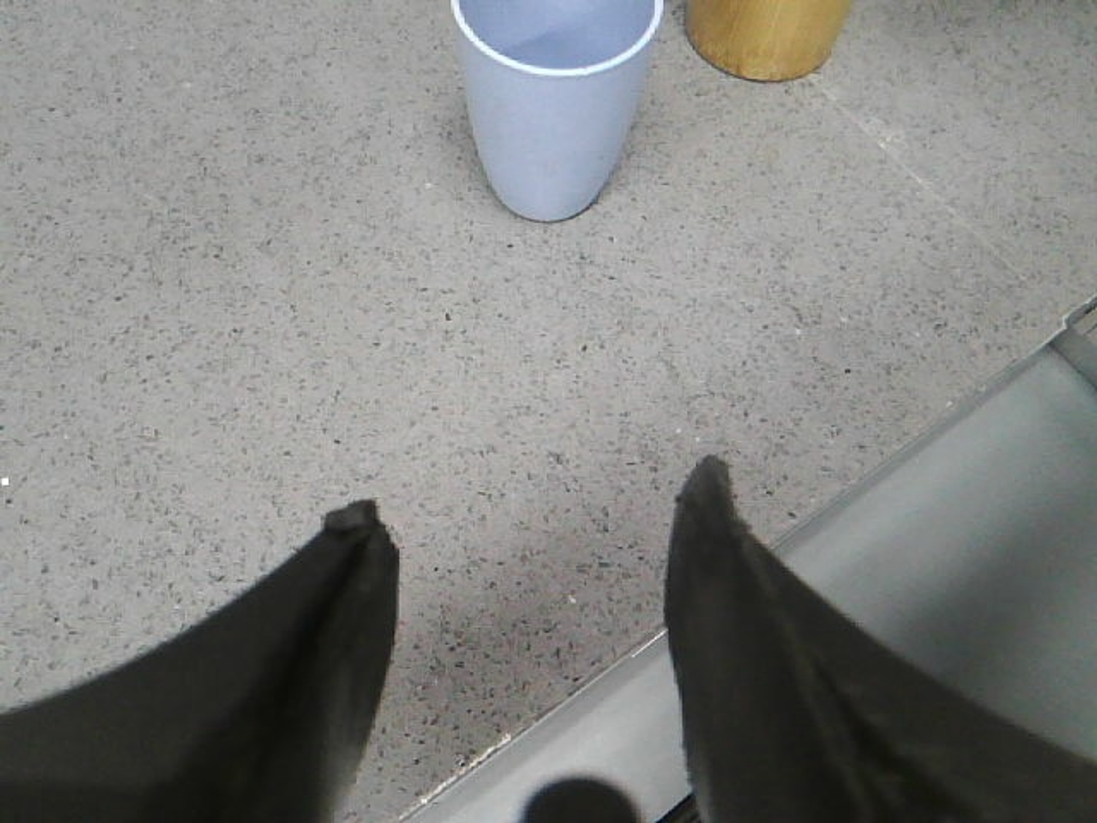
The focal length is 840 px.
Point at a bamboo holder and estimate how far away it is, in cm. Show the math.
Location: (770, 31)
Opposite edges: (689, 41), (835, 41)
Span in the image = 835 - 689 = 146 px
Real span ~ 7.3 cm
Depth = focal length * real span / span in the image = 840 * 7.3 / 146 = 42.0 cm
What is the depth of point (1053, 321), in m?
0.383
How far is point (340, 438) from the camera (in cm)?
34.4
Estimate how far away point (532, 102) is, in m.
0.309
